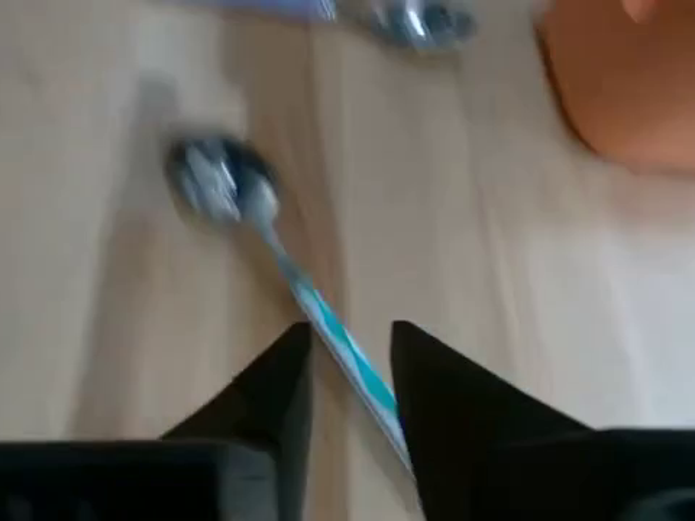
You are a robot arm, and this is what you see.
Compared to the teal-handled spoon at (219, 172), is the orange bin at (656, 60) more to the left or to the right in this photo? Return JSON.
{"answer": "right"}
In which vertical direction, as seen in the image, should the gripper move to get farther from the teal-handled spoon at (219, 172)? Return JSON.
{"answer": "down"}
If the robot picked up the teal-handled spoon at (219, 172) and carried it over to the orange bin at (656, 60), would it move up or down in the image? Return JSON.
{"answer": "up"}
